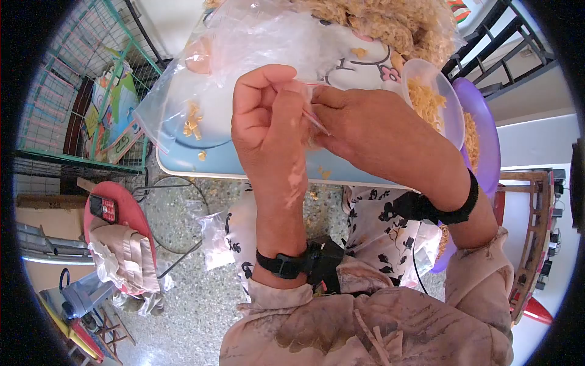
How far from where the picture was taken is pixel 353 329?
6.41 inches

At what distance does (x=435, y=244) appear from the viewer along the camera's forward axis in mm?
503

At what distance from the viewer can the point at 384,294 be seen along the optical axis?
24.7 cm

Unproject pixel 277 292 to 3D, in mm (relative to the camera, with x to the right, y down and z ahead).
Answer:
(-30, 145, 219)

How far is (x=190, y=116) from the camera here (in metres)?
0.237

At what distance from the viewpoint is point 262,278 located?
0.724 ft

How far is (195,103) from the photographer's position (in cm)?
24.2

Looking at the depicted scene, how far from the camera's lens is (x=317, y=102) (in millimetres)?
174

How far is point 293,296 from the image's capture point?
0.227 m

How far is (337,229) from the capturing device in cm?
84.1

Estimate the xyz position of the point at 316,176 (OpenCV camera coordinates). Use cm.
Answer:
(2.5, -1.1, 28.8)
